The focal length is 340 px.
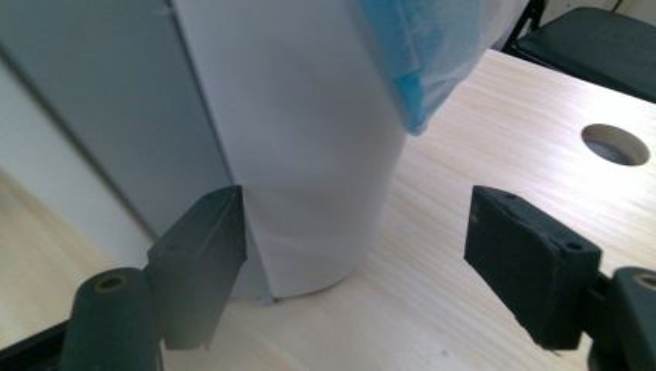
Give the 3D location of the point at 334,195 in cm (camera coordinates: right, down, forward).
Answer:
(0.3, 0.4, 13.4)

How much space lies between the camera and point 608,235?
22.7 centimetres

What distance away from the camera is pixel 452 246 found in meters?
0.22

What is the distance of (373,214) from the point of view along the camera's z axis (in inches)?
6.57

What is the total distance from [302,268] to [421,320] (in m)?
0.08

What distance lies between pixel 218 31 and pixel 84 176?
0.255 feet

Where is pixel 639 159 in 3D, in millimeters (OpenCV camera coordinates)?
(264, -21, 283)

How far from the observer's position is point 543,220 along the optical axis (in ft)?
0.26

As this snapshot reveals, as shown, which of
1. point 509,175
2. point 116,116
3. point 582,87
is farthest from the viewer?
point 582,87

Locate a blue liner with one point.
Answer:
(433, 53)

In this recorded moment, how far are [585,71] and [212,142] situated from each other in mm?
952

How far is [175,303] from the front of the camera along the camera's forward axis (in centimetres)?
6.6

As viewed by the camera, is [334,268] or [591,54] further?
[591,54]

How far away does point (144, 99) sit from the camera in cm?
9.6

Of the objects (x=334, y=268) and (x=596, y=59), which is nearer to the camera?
(x=334, y=268)

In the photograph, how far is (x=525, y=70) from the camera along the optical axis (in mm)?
353

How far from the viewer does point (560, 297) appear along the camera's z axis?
6.9cm

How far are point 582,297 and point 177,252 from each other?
0.08 metres
